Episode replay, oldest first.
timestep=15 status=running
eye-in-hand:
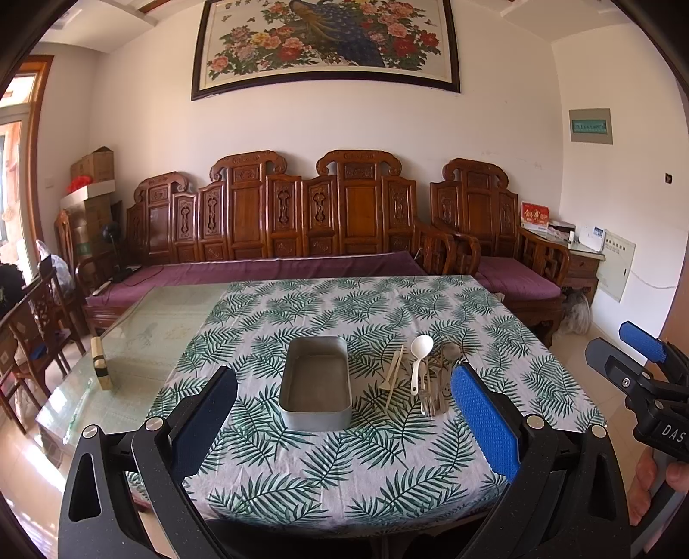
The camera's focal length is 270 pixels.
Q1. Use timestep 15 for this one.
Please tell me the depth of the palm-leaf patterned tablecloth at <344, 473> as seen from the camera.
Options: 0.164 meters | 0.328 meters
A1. 0.328 meters

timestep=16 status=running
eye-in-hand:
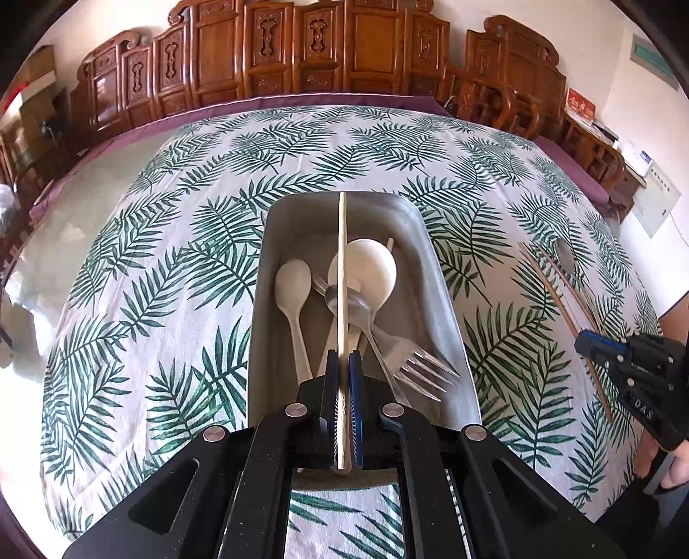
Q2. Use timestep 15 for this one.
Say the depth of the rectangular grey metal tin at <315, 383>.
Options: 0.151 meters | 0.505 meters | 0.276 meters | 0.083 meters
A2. 0.505 meters

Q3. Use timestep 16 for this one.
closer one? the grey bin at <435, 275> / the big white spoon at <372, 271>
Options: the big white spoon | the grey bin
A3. the grey bin

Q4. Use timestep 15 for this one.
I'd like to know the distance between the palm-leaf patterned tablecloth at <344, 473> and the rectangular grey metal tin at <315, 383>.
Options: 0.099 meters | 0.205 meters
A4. 0.205 meters

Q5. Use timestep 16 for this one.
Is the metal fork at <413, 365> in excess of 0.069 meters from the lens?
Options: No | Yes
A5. Yes

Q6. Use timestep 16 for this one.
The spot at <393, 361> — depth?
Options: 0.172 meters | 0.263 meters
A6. 0.172 meters

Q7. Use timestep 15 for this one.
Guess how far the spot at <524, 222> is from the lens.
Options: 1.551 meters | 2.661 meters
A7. 1.551 meters

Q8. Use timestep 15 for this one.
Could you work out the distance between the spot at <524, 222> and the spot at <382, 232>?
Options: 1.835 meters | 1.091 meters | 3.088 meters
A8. 1.091 meters

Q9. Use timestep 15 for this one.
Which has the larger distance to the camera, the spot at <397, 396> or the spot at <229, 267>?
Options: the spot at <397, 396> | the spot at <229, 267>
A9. the spot at <229, 267>

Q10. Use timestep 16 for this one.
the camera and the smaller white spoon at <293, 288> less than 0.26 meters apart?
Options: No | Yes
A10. Yes

